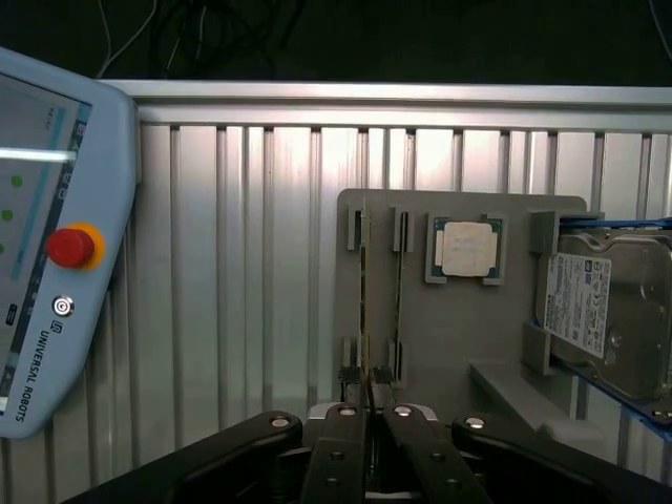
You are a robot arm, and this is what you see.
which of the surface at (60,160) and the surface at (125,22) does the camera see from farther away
The surface at (125,22) is more distant.

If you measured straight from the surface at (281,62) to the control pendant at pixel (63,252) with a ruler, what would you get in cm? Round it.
~101 centimeters

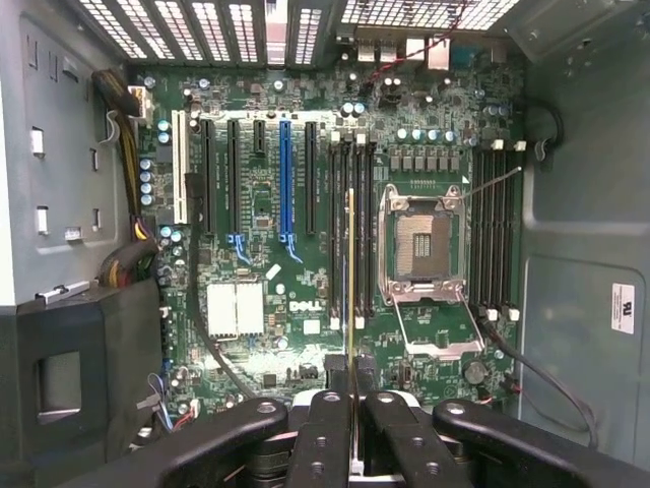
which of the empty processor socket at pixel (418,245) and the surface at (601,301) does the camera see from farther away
The empty processor socket at pixel (418,245) is more distant.

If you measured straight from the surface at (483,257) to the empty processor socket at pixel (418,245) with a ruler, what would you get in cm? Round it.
~6 centimeters

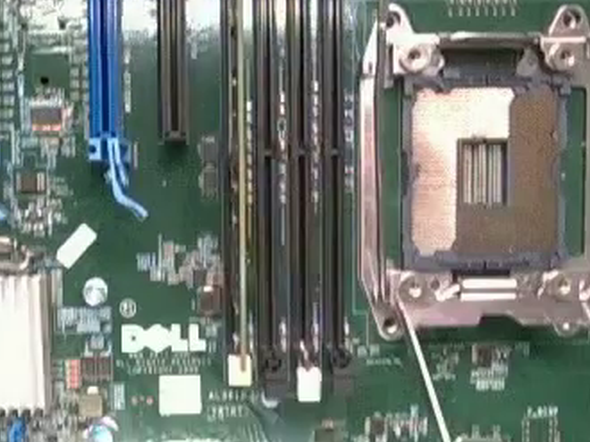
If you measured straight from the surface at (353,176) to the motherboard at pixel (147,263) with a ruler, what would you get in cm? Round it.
~7 centimeters

